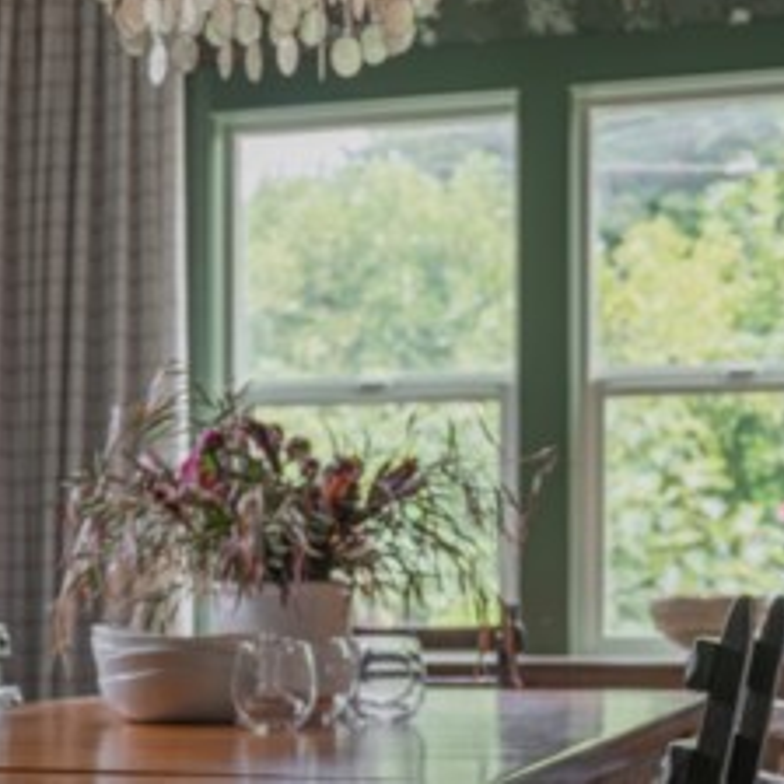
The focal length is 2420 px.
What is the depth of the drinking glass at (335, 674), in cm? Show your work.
Opposite edges: (338, 635), (337, 723)
True size ≈ 11.2 cm
Size in pixels = √((338 − 337)² + (723 − 635)²) = 88 px
Distance = focal length × true size ÷ size in pixels = 2420 × 11.2 ÷ 88 = 308.0 cm
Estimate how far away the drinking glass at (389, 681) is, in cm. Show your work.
Opposite edges: (389, 632), (389, 720)
True size ≈ 11.5 cm
Size in pixels = 720 − 632 = 88 px
Distance = focal length × true size ÷ size in pixels = 2420 × 11.5 ÷ 88 = 316.2 cm
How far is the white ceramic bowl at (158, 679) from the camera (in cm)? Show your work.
Opposite edges: (91, 629), (244, 639)
True size ≈ 19.7 cm
Size in pixels = √((244 − 91)² + (639 − 629)²) = 153 px
Distance = focal length × true size ÷ size in pixels = 2420 × 19.7 ÷ 153 = 311.6 cm
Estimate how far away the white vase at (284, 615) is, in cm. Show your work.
Opposite edges: (198, 611), (353, 611)
True size ≈ 20.5 cm
Size in pixels = 353 − 198 = 155 px
Distance = focal length × true size ÷ size in pixels = 2420 × 20.5 ÷ 155 = 320.1 cm
